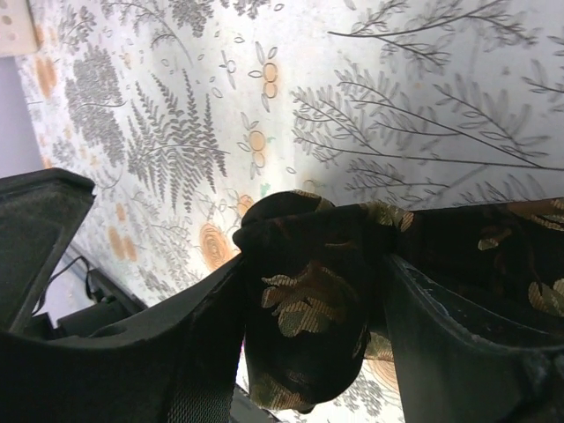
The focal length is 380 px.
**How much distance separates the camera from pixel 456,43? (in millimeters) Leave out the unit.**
117

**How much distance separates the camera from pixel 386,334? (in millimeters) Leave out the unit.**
137

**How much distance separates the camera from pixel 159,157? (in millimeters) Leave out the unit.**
299

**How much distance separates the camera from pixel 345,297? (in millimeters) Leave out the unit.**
127

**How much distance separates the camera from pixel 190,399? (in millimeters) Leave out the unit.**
83

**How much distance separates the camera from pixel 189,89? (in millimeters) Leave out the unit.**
242

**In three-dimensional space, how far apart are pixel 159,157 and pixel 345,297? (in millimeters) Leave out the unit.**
217

